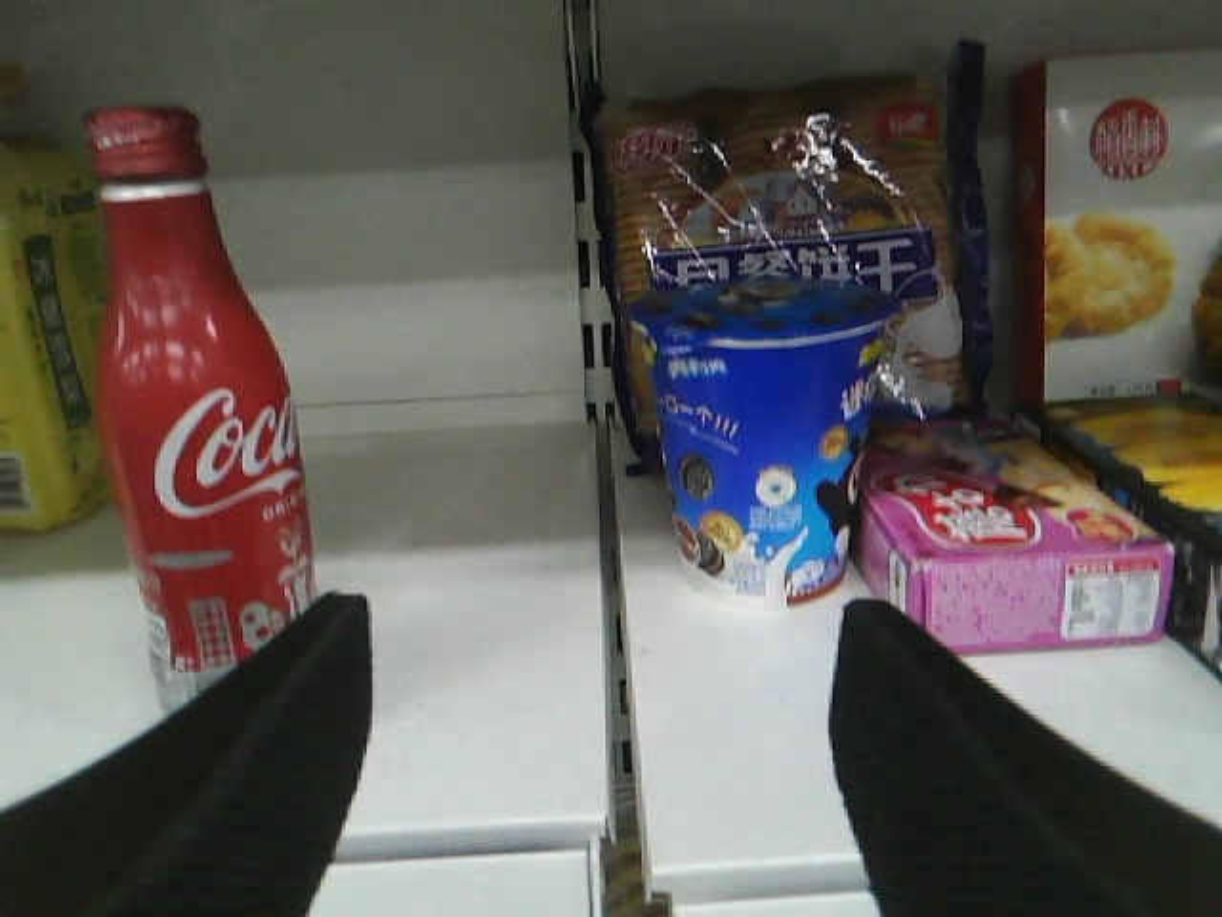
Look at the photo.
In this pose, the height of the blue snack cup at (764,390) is 10.9 cm.
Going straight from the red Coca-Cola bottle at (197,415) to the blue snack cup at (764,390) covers 17.5 cm.
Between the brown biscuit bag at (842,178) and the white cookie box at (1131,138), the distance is 14.2 cm.
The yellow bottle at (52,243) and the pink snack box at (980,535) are 44.9 cm apart.
